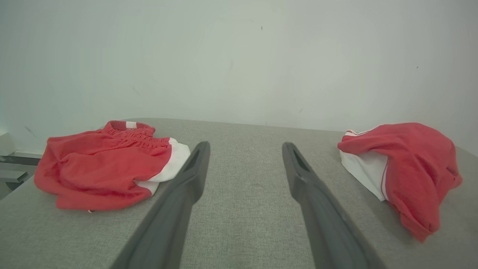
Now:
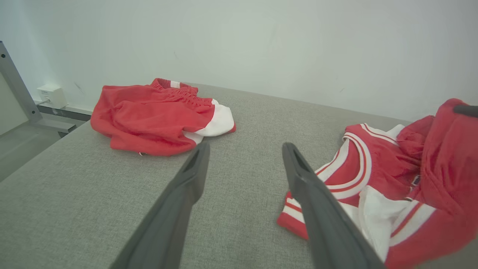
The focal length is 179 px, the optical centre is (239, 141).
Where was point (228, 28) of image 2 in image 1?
[185, 62]
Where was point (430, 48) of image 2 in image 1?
[367, 68]
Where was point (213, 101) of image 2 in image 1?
[170, 140]
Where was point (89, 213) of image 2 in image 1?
out of view
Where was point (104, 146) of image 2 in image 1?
[49, 205]
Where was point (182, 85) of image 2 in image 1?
[138, 125]
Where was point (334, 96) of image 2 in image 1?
[293, 116]
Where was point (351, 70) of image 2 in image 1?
[304, 93]
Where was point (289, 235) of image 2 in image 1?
out of view
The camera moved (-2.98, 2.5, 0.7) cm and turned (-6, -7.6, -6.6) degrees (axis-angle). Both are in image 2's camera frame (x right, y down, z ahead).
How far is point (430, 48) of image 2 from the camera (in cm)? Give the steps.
In image 1: (367, 68)
Lens distortion: too large to triangulate
Depth: about 50.0 cm
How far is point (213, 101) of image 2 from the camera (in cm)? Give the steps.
In image 1: (170, 140)
Lens distortion: small
Corrected for the turn = (170, 140) rotated by (6, 7.6, 6.6) degrees = (197, 115)
Shift in x = 197 - 213 = -16 px
Pixels from centre = 197 - 239 = -42 px
Depth = (focal length * move right - pixels from centre * move ahead) / shift = (179 * (-2.98) - (-42) * 0.7) / (-16) = (-533.42 - (-29.4)) / (-16) = -504.02 / (-16) = 31.5 cm
